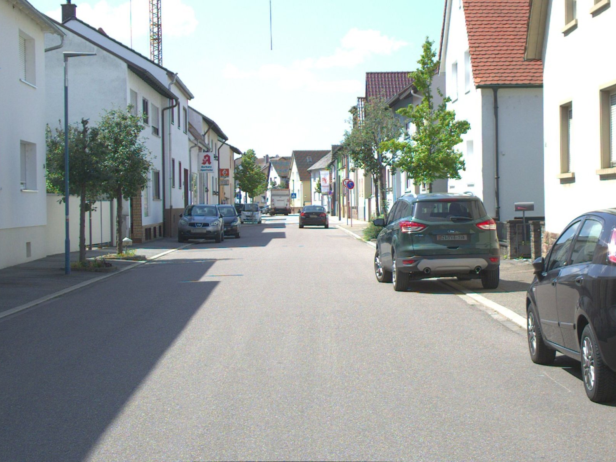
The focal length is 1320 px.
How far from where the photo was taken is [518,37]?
38423 millimetres

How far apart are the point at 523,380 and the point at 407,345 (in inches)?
107

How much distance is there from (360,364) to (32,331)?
5.49 m

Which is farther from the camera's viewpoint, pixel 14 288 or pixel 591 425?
pixel 14 288

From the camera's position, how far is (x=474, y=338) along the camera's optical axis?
601 inches

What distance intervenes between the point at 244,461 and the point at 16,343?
7.84m

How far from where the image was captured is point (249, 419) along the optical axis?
30.7 feet

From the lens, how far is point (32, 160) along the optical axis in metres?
33.0

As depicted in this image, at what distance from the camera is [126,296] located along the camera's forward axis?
22.5 meters

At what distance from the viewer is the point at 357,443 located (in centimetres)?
845

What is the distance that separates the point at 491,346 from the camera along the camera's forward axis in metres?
14.4

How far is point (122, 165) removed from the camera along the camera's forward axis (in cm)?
3127

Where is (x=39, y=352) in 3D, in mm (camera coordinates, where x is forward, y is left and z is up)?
(14026, 2862, -1288)

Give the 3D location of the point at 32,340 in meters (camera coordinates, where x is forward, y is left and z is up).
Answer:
(15.33, 3.22, -1.27)

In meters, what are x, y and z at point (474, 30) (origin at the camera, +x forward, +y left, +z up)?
(41.25, -5.21, 6.22)

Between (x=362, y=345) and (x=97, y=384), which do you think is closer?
(x=97, y=384)

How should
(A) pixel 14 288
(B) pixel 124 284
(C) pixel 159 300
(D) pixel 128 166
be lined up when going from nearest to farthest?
(C) pixel 159 300, (A) pixel 14 288, (B) pixel 124 284, (D) pixel 128 166

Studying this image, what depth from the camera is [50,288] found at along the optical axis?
2425 centimetres

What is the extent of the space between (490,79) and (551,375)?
1031 inches

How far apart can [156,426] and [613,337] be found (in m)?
3.44

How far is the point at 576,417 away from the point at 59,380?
460cm

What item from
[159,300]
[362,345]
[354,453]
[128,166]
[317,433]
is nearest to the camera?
[354,453]

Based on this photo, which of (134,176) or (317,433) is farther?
(134,176)
